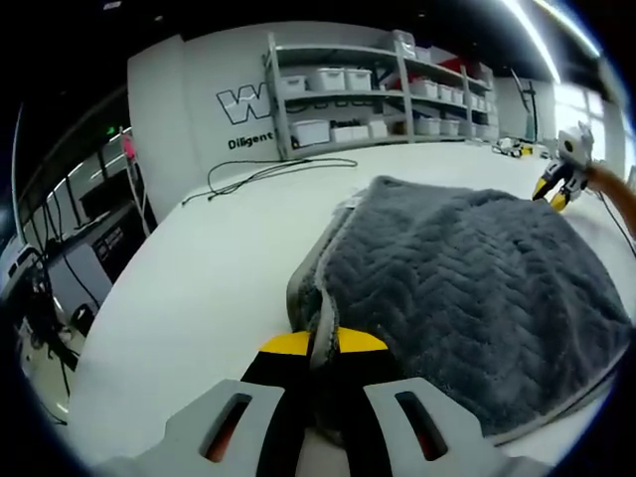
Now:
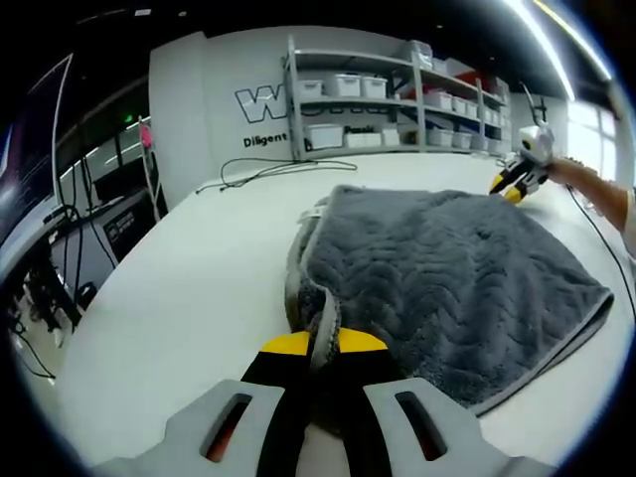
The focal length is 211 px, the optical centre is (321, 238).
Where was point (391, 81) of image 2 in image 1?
[374, 73]
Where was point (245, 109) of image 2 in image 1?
[228, 111]
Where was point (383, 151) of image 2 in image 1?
[371, 144]
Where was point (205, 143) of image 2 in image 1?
[189, 149]
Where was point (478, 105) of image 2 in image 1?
[464, 92]
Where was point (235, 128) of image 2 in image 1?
[218, 131]
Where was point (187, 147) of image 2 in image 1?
[171, 155]
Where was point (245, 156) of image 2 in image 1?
[232, 159]
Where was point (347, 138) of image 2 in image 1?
[333, 133]
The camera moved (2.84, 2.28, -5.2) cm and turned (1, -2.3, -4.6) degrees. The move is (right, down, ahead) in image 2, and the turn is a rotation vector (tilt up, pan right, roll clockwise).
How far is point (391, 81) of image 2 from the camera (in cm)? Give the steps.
Match in image 1: (374, 73)
Lens distortion: too large to triangulate
Estimated depth ≈ 233.0 cm
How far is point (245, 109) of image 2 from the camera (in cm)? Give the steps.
Match in image 1: (228, 111)
Lens distortion: too large to triangulate
Estimated depth ≈ 208.1 cm
